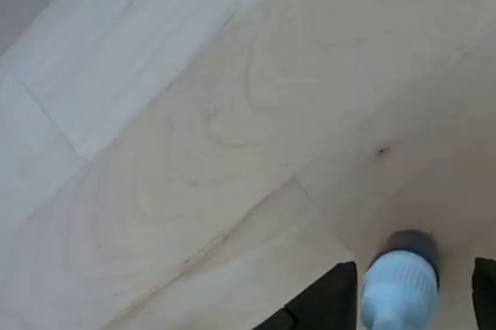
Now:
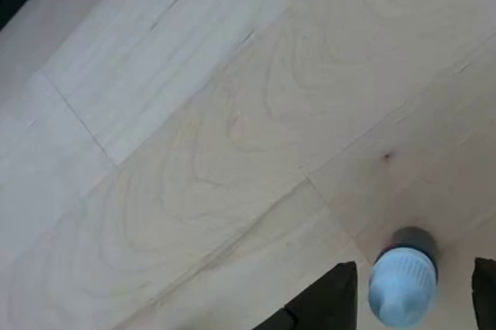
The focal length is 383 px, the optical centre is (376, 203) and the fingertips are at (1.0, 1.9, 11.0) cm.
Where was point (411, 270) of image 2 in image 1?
[409, 277]
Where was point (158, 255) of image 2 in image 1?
[134, 259]
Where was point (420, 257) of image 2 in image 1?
[418, 262]
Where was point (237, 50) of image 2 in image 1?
[215, 36]
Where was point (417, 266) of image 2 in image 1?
[415, 273]
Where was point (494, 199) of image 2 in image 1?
out of view
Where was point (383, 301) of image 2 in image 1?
[377, 314]
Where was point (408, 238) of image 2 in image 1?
[405, 241]
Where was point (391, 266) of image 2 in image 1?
[386, 274]
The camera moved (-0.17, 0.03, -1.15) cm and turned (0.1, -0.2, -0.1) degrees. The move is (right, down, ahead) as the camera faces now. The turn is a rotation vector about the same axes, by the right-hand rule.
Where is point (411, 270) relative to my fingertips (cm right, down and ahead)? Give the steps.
Same point in image 1: (409, 277)
Lens distortion: small
With the camera's turn undone = (409, 277) rotated by (-0.1, 0.2, 0.1) degrees = (410, 278)
Parallax in y = 278 - 270 = 8 px, too small to triangulate
Depth by eye ≈ 9.8 cm
Right of the camera = (x - centre x) · depth / focal length = (411 - 376) · 9.8 / 383 = 0.9 cm
Down from the camera = (y - centre y) · depth / focal length = (270 - 203) · 9.8 / 383 = 1.7 cm
From the fingertips = (right, down, depth) - fingertips = (0.9, 1.7, 9.8) - (1.0, 1.9, 11.0) = (-0.1, -0.2, -1.2) cm
Would closing now pinch that exact spot? yes
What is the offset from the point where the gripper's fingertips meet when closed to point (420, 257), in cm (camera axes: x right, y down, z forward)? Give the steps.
Same point in image 1: (418, 262)
Lens distortion: small
With the camera's turn undone = (418, 262) rotated by (-0.1, 0.2, 0.1) degrees = (419, 263)
Parallax in y = 263 - 257 = 6 px, too small to triangulate
Depth by eye ≈ 10.2 cm
Right of the camera = (x - centre x) · depth / focal length = (420 - 376) · 10.2 / 383 = 1.2 cm
Down from the camera = (y - centre y) · depth / focal length = (257 - 203) · 10.2 / 383 = 1.4 cm
From the fingertips = (right, down, depth) - fingertips = (1.2, 1.4, 10.2) - (1.0, 1.9, 11.0) = (0.2, -0.5, -0.8) cm
Would closing now pinch that exact spot? yes
